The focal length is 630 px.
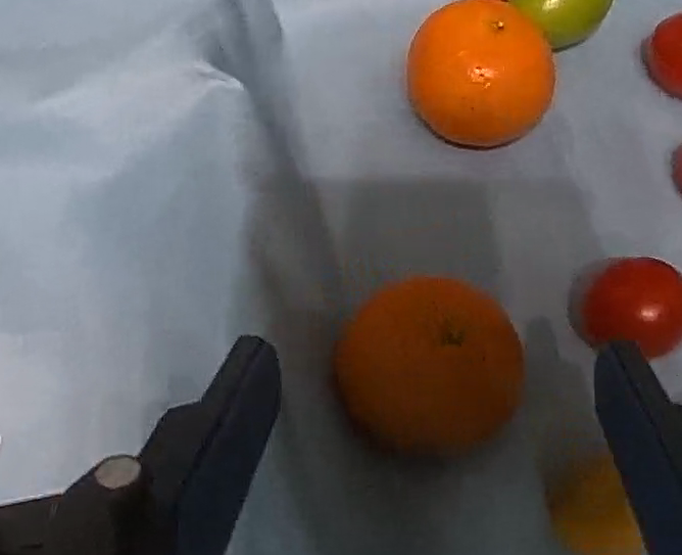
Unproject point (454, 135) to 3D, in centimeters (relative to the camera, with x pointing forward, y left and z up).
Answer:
(17.5, -3.3, 4.1)

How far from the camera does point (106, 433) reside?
155 millimetres

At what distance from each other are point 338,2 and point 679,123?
5.18 inches

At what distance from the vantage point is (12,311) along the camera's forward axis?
0.565 ft

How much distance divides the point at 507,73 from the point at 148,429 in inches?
5.35

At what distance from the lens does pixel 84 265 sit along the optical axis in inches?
6.93

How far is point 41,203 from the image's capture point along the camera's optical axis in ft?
0.61

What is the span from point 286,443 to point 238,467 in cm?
3.6

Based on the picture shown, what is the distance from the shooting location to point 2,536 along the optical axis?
7.7 cm

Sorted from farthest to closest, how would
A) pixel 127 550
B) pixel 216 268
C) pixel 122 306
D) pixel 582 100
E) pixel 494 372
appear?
pixel 582 100
pixel 122 306
pixel 216 268
pixel 494 372
pixel 127 550

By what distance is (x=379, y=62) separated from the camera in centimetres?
20.5

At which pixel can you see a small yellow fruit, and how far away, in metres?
[588, 509], 0.123 metres

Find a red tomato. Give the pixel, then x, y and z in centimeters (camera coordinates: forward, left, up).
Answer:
(638, 305), at (14.0, -7.1, -0.8)

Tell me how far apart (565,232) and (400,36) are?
9.4cm

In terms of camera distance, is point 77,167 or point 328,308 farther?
point 77,167

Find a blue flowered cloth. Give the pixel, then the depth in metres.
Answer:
(138, 135), 0.172 metres

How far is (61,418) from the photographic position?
0.520ft

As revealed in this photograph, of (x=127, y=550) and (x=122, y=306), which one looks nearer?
(x=127, y=550)

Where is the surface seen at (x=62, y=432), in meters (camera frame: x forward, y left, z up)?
(0.157, 0.077, -0.044)

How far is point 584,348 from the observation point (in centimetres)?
15.5
